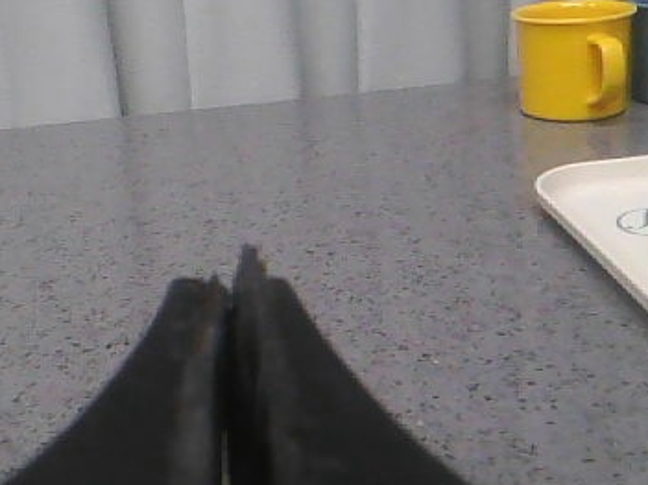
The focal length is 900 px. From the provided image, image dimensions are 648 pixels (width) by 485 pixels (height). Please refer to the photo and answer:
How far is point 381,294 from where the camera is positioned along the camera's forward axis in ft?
1.280

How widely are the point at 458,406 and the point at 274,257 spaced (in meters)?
0.148

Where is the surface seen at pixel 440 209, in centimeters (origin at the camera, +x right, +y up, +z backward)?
(6.0, 1.8, -47.8)

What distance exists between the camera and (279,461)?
79 millimetres

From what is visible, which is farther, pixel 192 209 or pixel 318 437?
pixel 192 209

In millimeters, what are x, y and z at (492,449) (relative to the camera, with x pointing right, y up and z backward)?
(50, -61, -291)

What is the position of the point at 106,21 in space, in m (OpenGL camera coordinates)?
(-0.168, 0.171, -0.677)

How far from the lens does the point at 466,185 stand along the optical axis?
1.664 feet

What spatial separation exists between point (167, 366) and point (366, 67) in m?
0.639

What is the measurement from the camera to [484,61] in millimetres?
739

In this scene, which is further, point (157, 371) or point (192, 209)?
point (192, 209)

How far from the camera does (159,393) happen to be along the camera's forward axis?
88mm

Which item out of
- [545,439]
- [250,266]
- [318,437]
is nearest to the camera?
[318,437]

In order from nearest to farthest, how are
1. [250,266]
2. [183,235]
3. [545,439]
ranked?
[250,266] < [545,439] < [183,235]

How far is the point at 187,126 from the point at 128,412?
60.1 centimetres

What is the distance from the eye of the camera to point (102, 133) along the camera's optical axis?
0.671m

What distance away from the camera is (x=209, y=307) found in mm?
110

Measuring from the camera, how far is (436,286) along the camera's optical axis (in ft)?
1.294

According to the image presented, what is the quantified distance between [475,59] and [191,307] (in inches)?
26.01

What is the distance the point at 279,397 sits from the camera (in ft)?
0.289

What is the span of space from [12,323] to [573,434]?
230 millimetres

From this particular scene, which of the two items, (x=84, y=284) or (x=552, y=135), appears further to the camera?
(x=552, y=135)

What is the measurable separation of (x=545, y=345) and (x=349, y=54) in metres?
0.419
